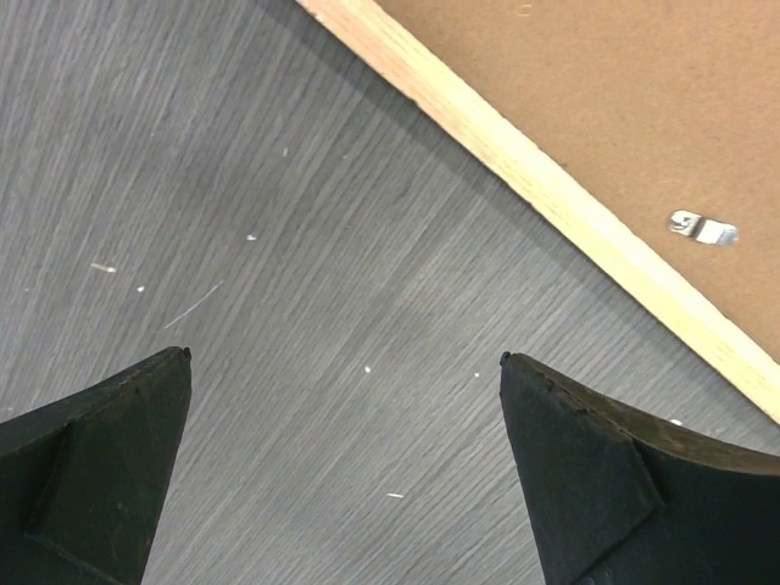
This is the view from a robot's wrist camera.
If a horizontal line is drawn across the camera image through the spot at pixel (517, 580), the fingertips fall above it.
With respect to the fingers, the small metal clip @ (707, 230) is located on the right.
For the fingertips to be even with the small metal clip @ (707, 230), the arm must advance 0.048 meters.
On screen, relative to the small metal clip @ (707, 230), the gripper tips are lower.
